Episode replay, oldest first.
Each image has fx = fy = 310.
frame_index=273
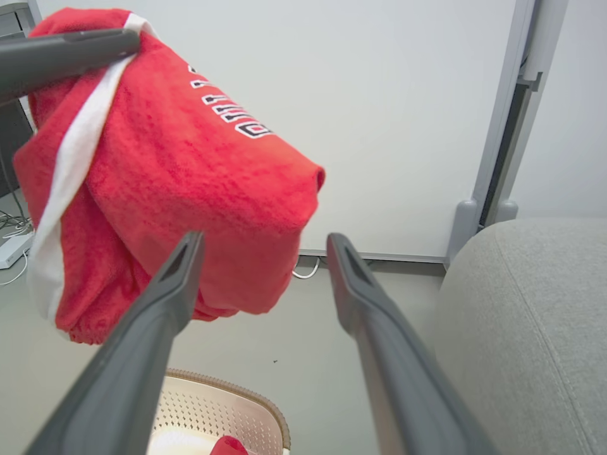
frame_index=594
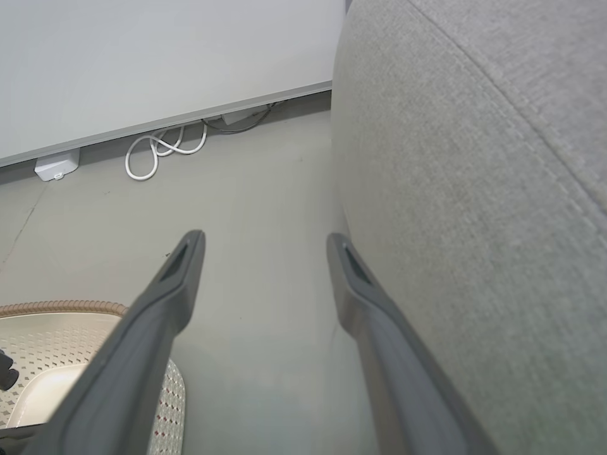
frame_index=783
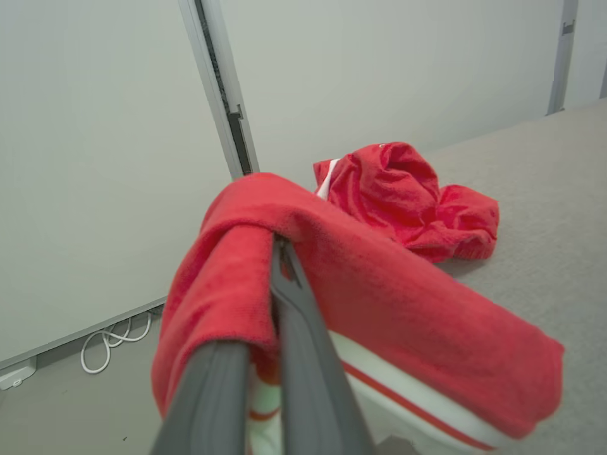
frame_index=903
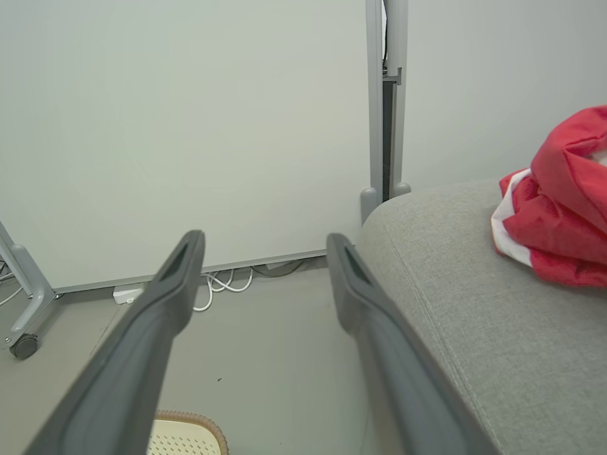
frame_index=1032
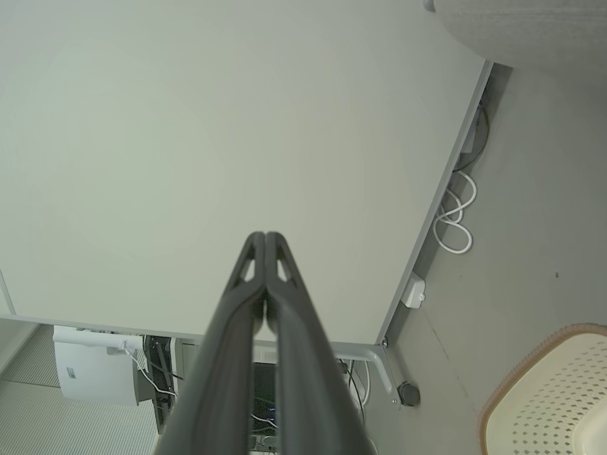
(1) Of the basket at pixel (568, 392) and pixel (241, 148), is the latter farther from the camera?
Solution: Yep
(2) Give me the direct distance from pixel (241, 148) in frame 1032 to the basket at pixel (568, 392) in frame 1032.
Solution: Roughly 69.0 cm
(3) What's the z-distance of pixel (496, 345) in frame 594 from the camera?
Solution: Roughly 11.3 cm
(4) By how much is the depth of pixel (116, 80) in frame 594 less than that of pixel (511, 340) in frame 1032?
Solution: 9.3 cm
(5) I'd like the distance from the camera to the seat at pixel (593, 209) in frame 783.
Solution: Roughly 35.7 cm
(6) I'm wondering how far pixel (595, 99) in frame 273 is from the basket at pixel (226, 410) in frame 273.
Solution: Roughly 83.7 cm
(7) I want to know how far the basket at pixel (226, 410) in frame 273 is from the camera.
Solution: Roughly 46.7 cm
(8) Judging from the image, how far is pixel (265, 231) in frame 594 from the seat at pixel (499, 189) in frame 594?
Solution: Roughly 42.9 cm
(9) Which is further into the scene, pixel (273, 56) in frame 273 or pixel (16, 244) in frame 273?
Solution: Pixel (16, 244) in frame 273
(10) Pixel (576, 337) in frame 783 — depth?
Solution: Roughly 24.2 cm
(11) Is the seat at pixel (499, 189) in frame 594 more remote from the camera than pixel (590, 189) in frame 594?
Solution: Yep
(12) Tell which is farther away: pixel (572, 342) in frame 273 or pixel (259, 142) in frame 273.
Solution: Pixel (572, 342) in frame 273
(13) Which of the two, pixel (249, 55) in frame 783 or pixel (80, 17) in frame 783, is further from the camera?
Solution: Pixel (249, 55) in frame 783
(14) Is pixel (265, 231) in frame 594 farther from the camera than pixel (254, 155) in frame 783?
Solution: Nope
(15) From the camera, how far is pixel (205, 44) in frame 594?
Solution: Roughly 53.2 cm
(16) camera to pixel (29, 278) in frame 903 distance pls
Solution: Roughly 78.4 cm
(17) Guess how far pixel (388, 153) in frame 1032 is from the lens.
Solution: Roughly 73.4 cm
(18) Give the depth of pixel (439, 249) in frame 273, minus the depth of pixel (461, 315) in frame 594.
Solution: 68.2 cm
